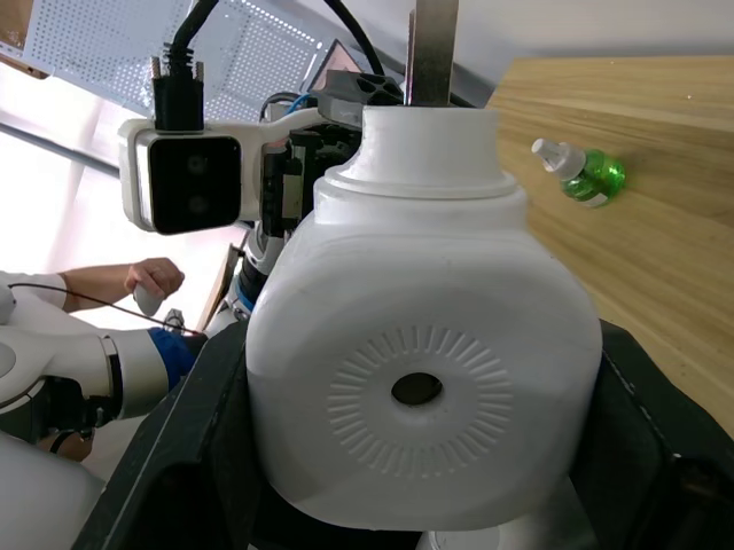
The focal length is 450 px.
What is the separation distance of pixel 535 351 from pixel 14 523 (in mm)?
267

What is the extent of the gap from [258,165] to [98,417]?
21.8 cm

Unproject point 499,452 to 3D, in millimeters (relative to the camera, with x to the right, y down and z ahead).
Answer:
(22, 30, 75)

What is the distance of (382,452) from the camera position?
0.077 m

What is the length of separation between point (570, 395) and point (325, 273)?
4.3 cm

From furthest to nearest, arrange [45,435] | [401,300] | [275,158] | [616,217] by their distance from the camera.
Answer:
[616,217]
[45,435]
[275,158]
[401,300]

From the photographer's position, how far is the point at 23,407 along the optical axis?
0.270 m

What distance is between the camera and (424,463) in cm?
7.7

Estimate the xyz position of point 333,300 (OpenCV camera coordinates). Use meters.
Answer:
(-0.005, 0.004, 0.065)

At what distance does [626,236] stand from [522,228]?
1.150 feet

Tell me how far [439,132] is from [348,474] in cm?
5.9

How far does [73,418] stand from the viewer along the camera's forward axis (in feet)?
0.966

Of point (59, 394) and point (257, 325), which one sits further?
point (59, 394)

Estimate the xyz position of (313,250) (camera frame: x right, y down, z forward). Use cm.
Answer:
(-0.8, -0.4, 6.8)

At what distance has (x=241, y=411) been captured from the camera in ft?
0.235

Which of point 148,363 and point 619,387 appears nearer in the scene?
point 619,387

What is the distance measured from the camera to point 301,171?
0.658 ft

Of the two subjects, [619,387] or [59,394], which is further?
[59,394]

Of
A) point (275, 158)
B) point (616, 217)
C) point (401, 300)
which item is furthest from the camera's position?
point (616, 217)

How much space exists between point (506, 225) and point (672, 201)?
35.0 centimetres

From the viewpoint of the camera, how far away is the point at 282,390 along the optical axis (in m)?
0.070

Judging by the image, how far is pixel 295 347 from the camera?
0.067 metres

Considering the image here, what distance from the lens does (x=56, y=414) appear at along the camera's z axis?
11.43 inches
